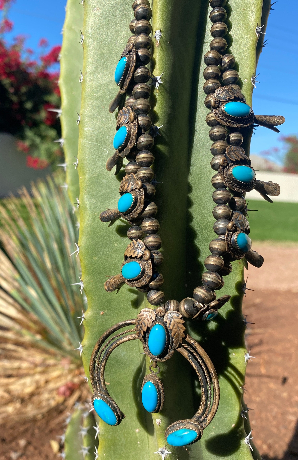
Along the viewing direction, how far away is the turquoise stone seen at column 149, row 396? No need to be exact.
24 cm
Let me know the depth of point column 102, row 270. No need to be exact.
29 cm
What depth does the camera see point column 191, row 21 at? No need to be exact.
28 cm
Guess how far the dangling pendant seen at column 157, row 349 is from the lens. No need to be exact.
23 cm
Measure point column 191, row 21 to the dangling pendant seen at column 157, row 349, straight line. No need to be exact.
19 cm
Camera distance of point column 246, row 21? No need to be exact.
28 cm
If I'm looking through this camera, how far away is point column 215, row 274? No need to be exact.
25 cm
